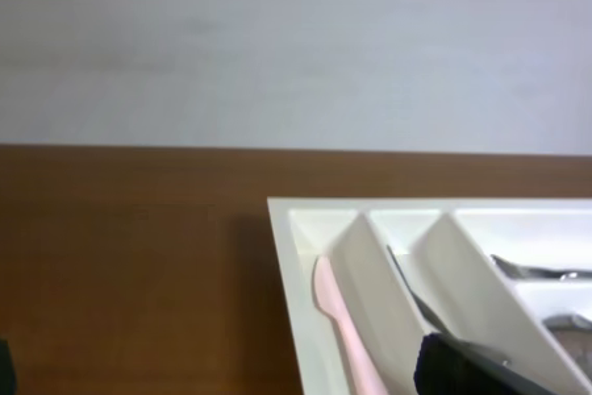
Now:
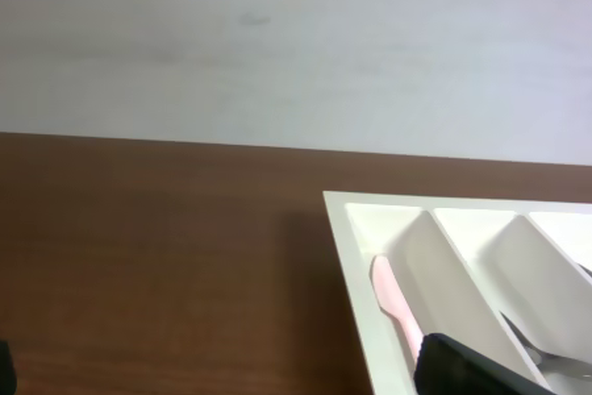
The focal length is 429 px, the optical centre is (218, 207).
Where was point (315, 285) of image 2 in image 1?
[261, 289]
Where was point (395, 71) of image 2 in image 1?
[336, 72]
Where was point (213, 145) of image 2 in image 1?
[166, 148]
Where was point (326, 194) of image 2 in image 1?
[270, 200]
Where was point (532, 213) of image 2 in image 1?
[454, 211]
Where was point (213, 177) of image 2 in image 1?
[166, 182]
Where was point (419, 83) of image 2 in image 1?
[359, 83]
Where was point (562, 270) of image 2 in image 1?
[478, 266]
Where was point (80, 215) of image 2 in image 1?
[34, 230]
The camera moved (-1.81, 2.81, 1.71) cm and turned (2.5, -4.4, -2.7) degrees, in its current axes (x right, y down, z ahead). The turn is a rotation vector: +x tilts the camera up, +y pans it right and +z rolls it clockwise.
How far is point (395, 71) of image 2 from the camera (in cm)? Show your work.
In image 1: (336, 72)
Lens distortion: small
Corrected for the turn = (336, 72) rotated by (-2.5, 4.4, 2.7) degrees = (376, 96)
Disparity in y = 96 - 71 = 25 px
Pixels from centre = 96 - 207 = -111 px
Depth = (focal length * move down - pixels from centre * move ahead) / disparity = (429 * 2.81 - (-111) * 1.71) / 25 = (1205.49 - (-189.81)) / 25 = 1395.3 / 25 = 55.8 cm
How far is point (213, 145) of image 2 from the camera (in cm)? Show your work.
In image 1: (166, 148)
Lens distortion: small
Corrected for the turn = (166, 148) rotated by (-2.5, 4.4, 2.7) degrees = (202, 166)
Disparity in y = 166 - 145 = 21 px
Pixels from centre = 166 - 207 = -41 px
Depth = (focal length * move down - pixels from centre * move ahead) / disparity = (429 * 2.81 - (-41) * 1.71) / 21 = (1205.49 - (-70.11)) / 21 = 1275.6 / 21 = 60.7 cm
